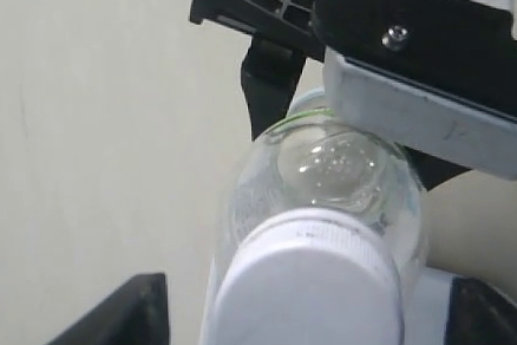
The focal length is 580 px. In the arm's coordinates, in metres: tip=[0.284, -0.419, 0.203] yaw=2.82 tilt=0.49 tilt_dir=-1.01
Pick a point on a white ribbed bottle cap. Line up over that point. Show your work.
White ribbed bottle cap: at (311, 326)
Spot straight below the gripper: (315, 319)
Error right in the picture ≈ 0.003 m
Error up in the picture ≈ 0.002 m
Picture right, in the arm's axes = (cos(yaw), sin(yaw)) = (cos(2.82), sin(2.82)) = (-0.949, 0.316)
Picture up, in the arm's axes = (-sin(yaw), cos(yaw)) = (-0.316, -0.949)
Move = error right · picture right + error up · picture up = 0.003 · (-0.949, 0.316) + 0.002 · (-0.316, -0.949) = (-0.003, -0.001) m
Goal = tip + move = (0.284, -0.419) + (-0.003, -0.001) = (0.281, -0.420) m
Distance to move = √((-0.003)² + (-0.001)²) = 0.003 m
Lined up to begin with (within 0.02 m)? 0.003 < 0.02, so yes
